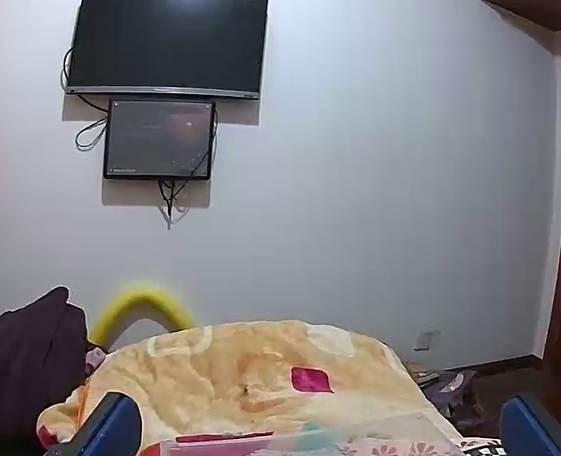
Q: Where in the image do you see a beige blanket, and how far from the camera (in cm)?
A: (251, 375), 86 cm
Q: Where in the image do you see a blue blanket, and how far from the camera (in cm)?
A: I'd need a view that shows the blue blanket, and this one doesn't.
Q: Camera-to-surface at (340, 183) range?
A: Close to 178 cm.
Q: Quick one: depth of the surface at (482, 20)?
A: Roughly 191 cm from the viewpoint.
